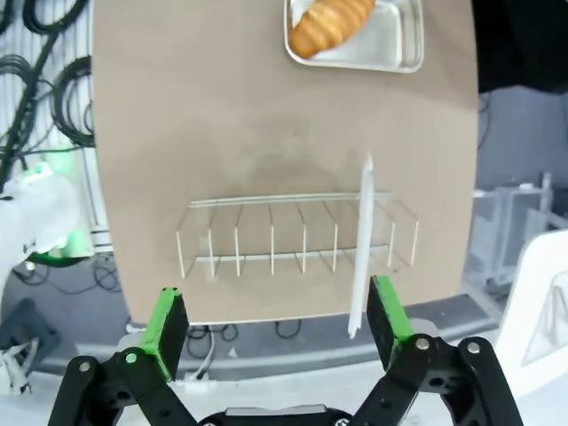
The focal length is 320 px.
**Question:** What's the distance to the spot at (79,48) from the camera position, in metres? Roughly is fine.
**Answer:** 0.47

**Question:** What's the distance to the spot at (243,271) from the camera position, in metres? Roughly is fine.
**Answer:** 0.49

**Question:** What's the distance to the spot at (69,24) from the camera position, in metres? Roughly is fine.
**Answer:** 0.45

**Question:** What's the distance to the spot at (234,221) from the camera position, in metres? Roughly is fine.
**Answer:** 0.47

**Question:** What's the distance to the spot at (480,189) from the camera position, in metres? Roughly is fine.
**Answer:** 1.48

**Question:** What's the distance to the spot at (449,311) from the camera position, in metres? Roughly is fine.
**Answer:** 1.79

